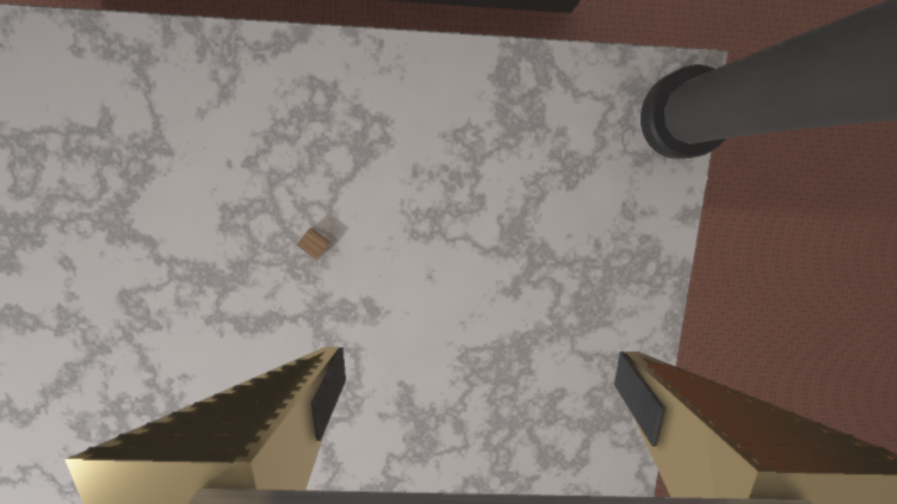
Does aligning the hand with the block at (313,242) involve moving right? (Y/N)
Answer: N.
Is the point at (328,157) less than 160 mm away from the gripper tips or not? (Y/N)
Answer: N.
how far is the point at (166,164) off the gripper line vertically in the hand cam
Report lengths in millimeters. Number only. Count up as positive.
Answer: +38
